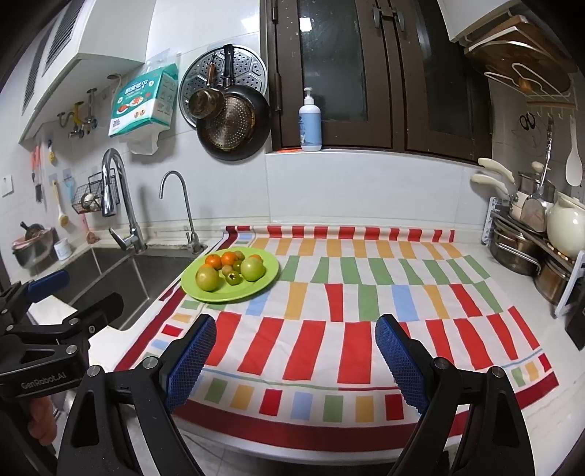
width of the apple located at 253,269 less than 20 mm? no
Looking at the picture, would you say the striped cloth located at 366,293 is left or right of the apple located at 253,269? right
